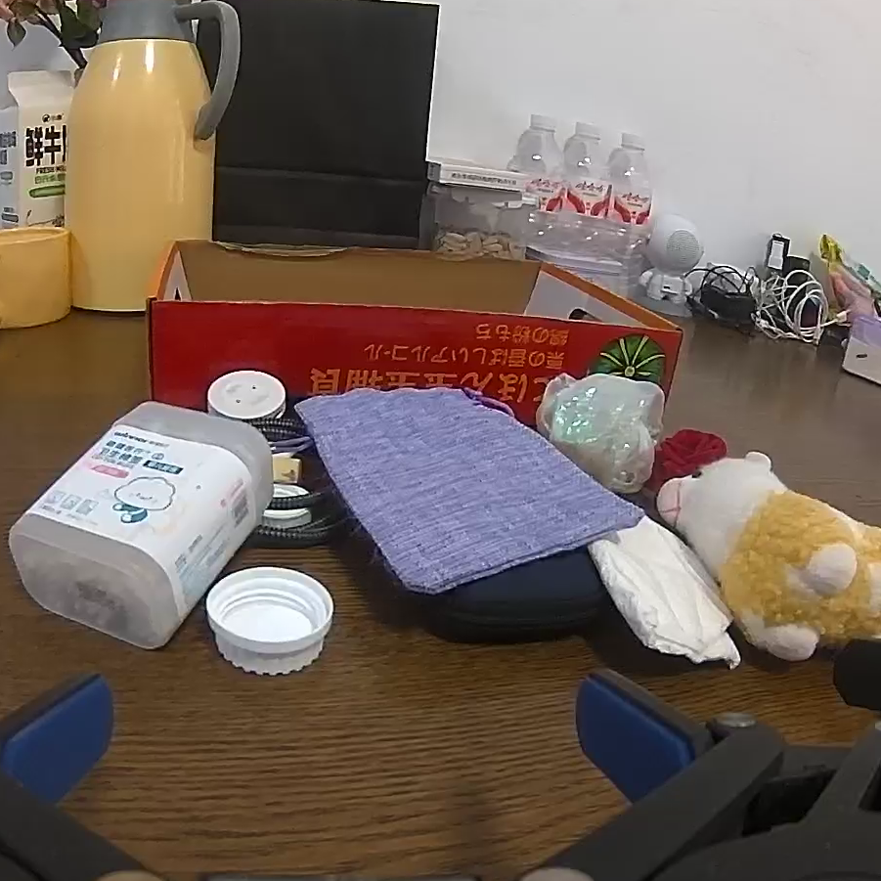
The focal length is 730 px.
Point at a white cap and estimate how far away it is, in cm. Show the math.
Location: (272, 619)
Endpoints: (210, 620), (330, 620)
Size in the image = 330 - 210 = 120 px
True size ≈ 3.9 cm
Depth = focal length × true size / size in the image = 730 × 3.9 / 120 = 23.7 cm
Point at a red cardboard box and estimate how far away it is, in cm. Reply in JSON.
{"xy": [321, 319], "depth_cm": 38.5}
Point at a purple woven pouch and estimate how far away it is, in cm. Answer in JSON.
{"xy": [457, 491], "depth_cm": 28.1}
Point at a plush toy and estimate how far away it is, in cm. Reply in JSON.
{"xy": [804, 575], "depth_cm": 22.6}
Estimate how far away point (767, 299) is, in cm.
87.3
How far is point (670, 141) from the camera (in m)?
0.836
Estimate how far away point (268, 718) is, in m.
0.216
